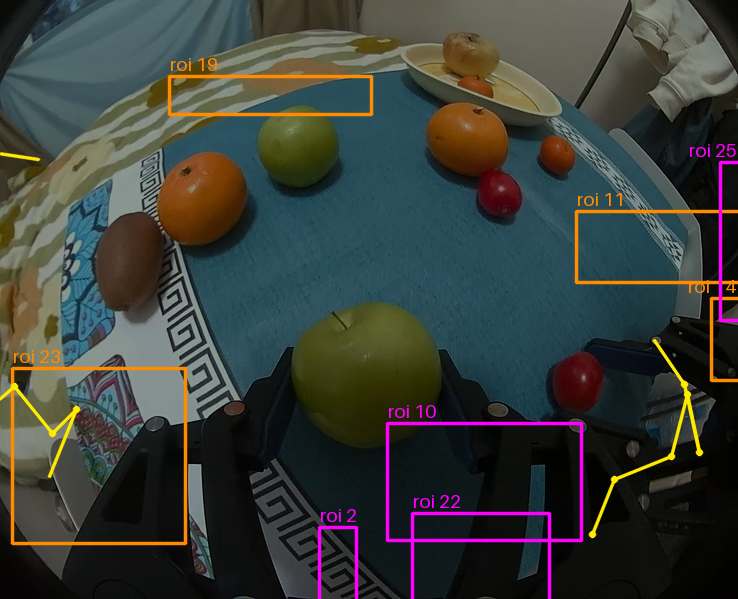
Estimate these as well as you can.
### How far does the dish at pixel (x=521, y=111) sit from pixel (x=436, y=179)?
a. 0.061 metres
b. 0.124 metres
b

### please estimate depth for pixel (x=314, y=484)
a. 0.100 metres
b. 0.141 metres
a

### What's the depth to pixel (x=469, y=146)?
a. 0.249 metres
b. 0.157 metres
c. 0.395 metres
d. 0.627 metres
b

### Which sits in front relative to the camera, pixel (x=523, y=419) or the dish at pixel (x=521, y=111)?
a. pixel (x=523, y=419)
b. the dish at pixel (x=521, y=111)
a

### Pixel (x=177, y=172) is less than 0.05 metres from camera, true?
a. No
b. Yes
a

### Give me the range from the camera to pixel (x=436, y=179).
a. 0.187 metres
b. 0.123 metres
a

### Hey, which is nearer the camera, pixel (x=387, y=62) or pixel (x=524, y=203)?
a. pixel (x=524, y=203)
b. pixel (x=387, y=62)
a

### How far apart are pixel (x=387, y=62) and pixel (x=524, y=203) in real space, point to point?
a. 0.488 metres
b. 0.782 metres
b

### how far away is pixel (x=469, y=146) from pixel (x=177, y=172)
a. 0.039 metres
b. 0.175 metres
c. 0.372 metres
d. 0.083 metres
b

